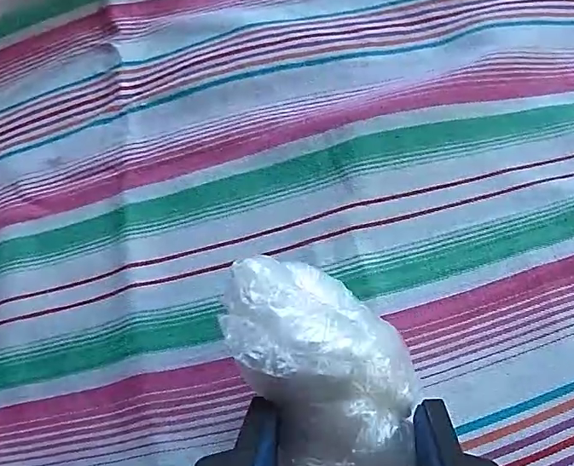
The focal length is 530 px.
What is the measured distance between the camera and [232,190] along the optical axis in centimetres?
18.2

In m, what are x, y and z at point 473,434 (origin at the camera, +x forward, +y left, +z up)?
(0.132, -0.052, -0.056)

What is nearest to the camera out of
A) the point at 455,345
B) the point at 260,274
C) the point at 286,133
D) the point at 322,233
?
the point at 260,274

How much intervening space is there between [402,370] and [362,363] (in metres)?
0.011

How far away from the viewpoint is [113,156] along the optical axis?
0.643 feet

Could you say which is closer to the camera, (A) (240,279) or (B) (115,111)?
(A) (240,279)

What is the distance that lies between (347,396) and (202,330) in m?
0.066

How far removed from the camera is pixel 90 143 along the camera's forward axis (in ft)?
0.661

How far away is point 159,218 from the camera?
18.0 centimetres

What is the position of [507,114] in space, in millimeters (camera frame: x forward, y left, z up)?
(184, -82, 46)

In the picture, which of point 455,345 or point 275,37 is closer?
point 455,345

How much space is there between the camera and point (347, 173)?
0.178 metres

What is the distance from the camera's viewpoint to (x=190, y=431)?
143 millimetres

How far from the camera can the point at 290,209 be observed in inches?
6.91

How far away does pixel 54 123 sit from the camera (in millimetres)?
211

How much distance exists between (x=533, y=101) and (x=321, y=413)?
150 millimetres

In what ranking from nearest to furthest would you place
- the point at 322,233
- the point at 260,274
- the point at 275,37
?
the point at 260,274, the point at 322,233, the point at 275,37

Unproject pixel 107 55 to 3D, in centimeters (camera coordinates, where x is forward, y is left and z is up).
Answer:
(22.4, 8.4, 8.3)

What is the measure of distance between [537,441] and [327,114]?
0.134 metres

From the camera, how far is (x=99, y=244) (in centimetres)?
17.9

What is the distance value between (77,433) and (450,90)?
7.10 inches

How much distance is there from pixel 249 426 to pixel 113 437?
65 mm

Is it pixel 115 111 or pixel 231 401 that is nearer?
pixel 231 401
